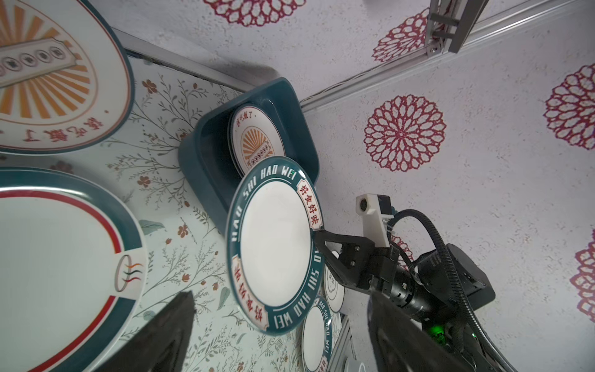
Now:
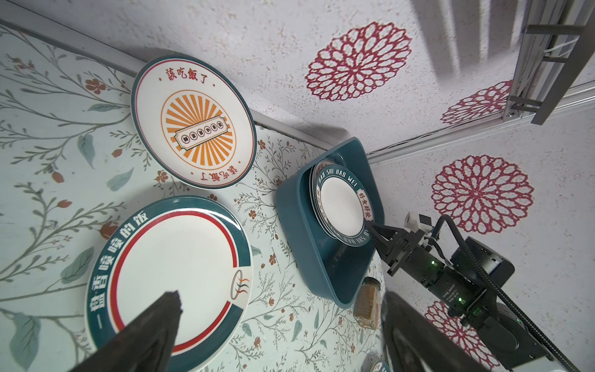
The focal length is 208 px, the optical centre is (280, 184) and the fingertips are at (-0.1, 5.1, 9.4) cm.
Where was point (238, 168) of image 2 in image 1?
[105, 120]
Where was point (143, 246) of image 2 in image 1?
out of view
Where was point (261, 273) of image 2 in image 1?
[166, 250]
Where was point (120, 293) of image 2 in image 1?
out of view
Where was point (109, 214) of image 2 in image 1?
out of view
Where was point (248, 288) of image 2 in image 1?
[141, 273]
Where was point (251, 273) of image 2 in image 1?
[145, 255]
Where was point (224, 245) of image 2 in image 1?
[96, 227]
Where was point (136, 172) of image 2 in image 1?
out of view
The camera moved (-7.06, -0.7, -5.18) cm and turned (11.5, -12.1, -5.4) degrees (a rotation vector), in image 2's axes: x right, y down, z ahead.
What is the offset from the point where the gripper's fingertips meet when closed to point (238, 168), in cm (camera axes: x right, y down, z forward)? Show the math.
Same point in image 1: (105, 120)
Lens distortion: small
With the camera's turn undone = (105, 120) rotated by (-11.5, 12.1, 5.4) degrees = (178, 157)
Shift in x = 178 − 238 = -60 px
Pixels from centre = 178 − 280 = -102 px
Depth = (focal length × move right − pixels from centre × move ahead) / shift = (208 × (-7.06) − (-102) × (-5.18)) / (-60) = (-1468.48 − 528.36) / (-60) = -1996.84 / (-60) = 33.3 cm
Right of the camera ≈ -6.6 cm
Down from the camera ≈ -2.4 cm
From the fingertips = (right, down, depth) − fingertips = (-6.6, -2.4, 33.3) − (-0.1, 5.1, 9.4) = (-6.5, -7.5, 23.9) cm
Is that point where the fingertips would close? no
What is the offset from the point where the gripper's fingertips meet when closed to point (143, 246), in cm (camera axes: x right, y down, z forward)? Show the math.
Same point in image 1: out of view, so can't triangulate
Depth ≈ 22.3 cm
Right of the camera ≈ -14.5 cm
Down from the camera ≈ 6.2 cm
From the fingertips = (right, down, depth) − fingertips = (-14.5, 6.2, 22.3) − (-0.1, 5.1, 9.4) = (-14.4, 1.1, 12.9) cm
Is that point where the fingertips would close? no
